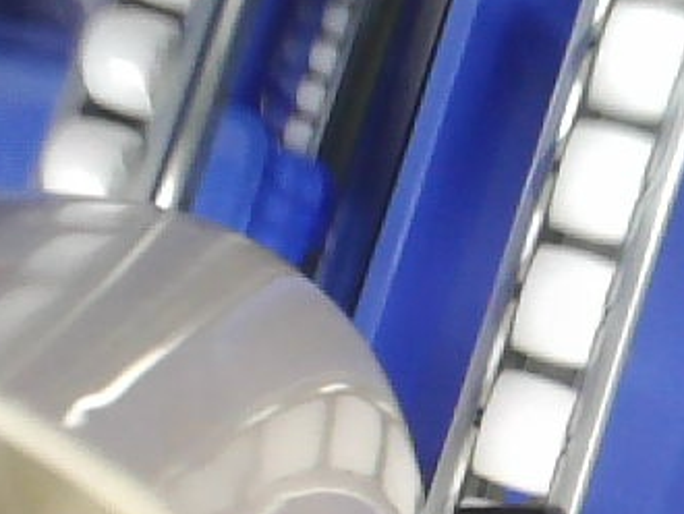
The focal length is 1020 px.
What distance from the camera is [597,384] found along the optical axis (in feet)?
0.892

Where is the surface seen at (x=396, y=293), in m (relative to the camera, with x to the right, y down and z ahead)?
(0.037, 0.024, 0.669)

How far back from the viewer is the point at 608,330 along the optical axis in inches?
10.77

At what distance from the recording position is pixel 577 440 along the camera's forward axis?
0.267 meters

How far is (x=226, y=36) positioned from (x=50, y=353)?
243mm

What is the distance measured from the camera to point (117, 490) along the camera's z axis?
0.073 m

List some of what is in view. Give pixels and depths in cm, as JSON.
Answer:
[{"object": "bin", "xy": [452, 173], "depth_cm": 72.4}]

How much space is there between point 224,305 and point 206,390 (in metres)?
0.019

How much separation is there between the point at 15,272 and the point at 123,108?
20.9 centimetres

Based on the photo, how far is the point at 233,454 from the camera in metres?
0.084

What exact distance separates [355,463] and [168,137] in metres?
0.212

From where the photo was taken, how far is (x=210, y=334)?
9.9 centimetres

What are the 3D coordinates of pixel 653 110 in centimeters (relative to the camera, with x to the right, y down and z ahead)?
(8.7, -4.1, 28.2)

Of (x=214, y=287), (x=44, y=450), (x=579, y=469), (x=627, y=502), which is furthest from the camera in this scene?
(x=627, y=502)

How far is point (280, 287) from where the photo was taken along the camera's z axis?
12.1 cm

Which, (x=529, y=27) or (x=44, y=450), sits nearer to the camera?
(x=44, y=450)

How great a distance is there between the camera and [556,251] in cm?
27.5

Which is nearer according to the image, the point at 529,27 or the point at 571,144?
the point at 571,144
